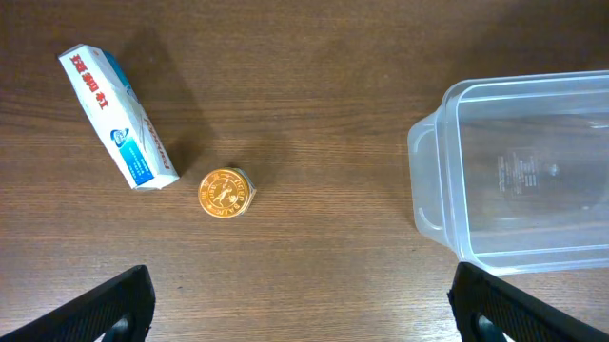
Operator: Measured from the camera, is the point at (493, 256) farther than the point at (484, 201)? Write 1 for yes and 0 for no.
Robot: 0
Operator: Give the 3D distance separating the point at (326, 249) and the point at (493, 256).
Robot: 5.5in
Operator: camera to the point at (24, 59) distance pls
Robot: 11.4in
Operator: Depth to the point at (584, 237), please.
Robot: 12.2in
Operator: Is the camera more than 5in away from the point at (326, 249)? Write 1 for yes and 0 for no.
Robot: 1
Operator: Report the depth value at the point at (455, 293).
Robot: 3.7in
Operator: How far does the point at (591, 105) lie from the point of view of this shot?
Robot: 12.3in
